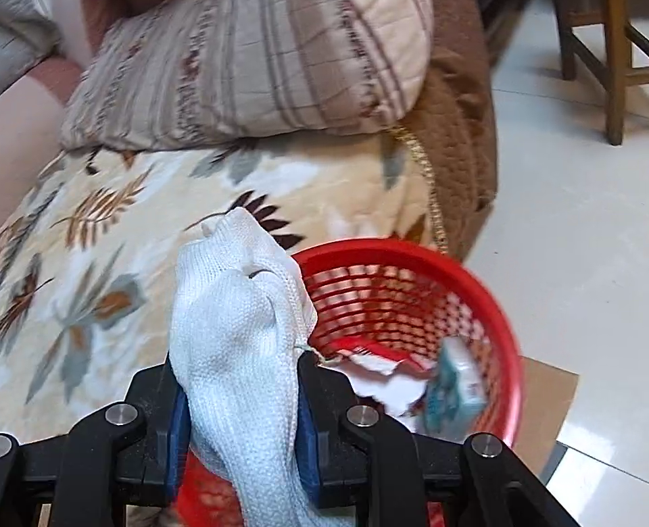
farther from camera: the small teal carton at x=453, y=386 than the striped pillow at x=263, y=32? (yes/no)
No
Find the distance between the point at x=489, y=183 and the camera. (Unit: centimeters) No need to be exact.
About 54 cm
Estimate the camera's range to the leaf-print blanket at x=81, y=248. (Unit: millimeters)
About 440 mm
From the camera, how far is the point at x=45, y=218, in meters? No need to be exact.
About 0.54 m
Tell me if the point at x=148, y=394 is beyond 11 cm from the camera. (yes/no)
No
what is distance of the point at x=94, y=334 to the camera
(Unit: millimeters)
About 327 mm
